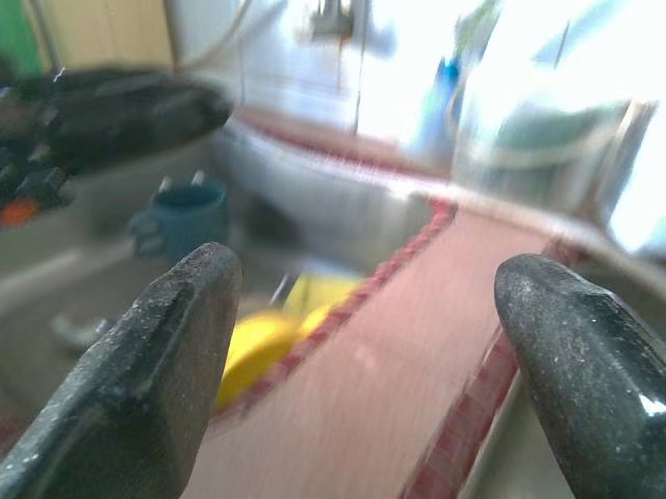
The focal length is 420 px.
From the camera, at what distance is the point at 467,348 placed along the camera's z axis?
20.1 cm

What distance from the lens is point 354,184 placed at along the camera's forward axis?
0.407m

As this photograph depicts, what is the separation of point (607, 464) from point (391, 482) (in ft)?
0.325

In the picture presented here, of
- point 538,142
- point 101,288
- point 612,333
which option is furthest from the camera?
point 101,288

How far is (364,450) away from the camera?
15.5 cm

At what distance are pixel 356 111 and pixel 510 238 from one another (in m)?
0.264

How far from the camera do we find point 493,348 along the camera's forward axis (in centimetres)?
20.2

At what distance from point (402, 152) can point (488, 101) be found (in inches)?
4.82

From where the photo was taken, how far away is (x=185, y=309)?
0.069 m

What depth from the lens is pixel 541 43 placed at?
1.149ft

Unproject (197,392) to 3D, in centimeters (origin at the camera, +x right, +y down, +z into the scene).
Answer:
(-2.3, 2.6, 7.2)

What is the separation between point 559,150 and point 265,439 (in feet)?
0.824

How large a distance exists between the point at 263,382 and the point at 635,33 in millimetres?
365

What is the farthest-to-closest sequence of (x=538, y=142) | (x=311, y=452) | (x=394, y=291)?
(x=538, y=142)
(x=394, y=291)
(x=311, y=452)

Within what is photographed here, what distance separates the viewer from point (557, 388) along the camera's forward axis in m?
0.074

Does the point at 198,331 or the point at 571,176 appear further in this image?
the point at 571,176

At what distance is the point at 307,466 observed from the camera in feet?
0.488

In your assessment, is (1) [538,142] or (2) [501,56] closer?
(1) [538,142]

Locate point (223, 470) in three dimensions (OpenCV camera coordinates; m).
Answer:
(-0.038, 0.080, 0.146)

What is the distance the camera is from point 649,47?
31.3 cm

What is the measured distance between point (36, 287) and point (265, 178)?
277mm

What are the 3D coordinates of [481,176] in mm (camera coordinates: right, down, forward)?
(110, -49, 305)
